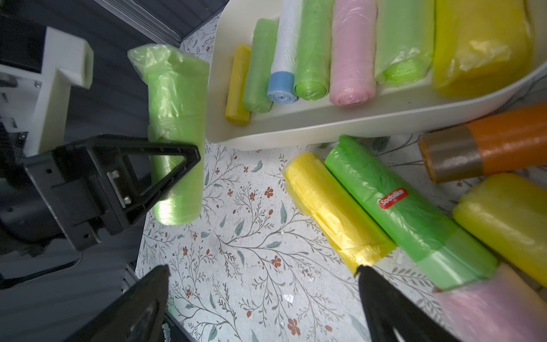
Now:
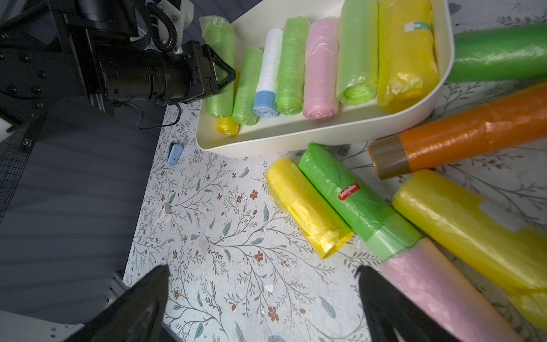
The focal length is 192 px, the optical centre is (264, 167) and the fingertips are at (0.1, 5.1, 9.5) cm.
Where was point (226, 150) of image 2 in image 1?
[237, 142]
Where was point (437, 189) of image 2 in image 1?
[533, 204]
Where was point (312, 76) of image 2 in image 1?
[342, 51]
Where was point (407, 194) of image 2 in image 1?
[481, 207]
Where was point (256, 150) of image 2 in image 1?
[271, 142]
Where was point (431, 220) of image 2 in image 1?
[519, 245]
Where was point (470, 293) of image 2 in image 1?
out of view
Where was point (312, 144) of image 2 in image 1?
[344, 136]
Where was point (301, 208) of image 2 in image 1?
[330, 216]
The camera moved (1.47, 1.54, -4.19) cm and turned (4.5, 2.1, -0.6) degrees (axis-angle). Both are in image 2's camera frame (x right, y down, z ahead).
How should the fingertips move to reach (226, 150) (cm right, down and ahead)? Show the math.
Same point in image 1: (237, 142)
Lens distortion: small
With the camera's turn undone = (237, 142) rotated by (-4.5, -2.1, 0.6) degrees = (230, 157)
Parallax in y = 157 − 150 = 7 px, too small to triangulate
Depth ≈ 33.2 cm
Right of the camera ≈ -6.7 cm
Down from the camera ≈ -2.8 cm
From the fingertips = (right, down, depth) − fingertips = (-6.7, -2.8, 33.2) − (0.1, 5.1, 9.5) = (-6.8, -7.9, 23.7) cm
Between the fingers? no
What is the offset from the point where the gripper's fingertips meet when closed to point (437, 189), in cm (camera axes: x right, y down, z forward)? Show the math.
Same point in image 1: (533, 204)
Lens distortion: small
With the camera's turn undone = (533, 204) rotated by (-4.5, -2.1, 0.6) degrees = (517, 220)
Parallax in x = 517 − 437 = 80 px
Pixels from centre = 517 − 264 = 253 px
Depth = (focal length × move right − pixels from centre × move ahead) ÷ parallax = (192 × 1.47 − 253 × (-4.19)) ÷ 80 = (282.24 − (-1060.07)) ÷ 80 = 1342.31 ÷ 80 = 16.8 cm
Right of the camera = (x − centre x) × depth ÷ focal length = (437 − 264) × 16.8 ÷ 192 = 15.1 cm
Down from the camera = (y − centre y) × depth ÷ focal length = (189 − 167) × 16.8 ÷ 192 = 1.9 cm
From the fingertips = (right, down, depth) − fingertips = (15.1, 1.9, 16.8) − (0.1, 5.1, 9.5) = (15.0, -3.2, 7.3) cm
Between the fingers? no
